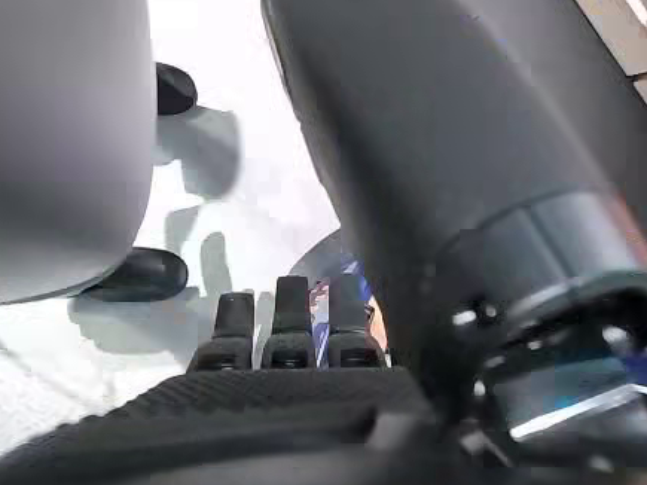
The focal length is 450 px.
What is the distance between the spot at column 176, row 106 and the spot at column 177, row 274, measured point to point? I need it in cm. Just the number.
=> 22.1
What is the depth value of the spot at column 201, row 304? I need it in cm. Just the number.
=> 59.8
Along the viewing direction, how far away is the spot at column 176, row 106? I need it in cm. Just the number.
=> 59.8
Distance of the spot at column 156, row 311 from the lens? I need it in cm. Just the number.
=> 58.3
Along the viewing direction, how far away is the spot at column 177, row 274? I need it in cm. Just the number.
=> 56.7
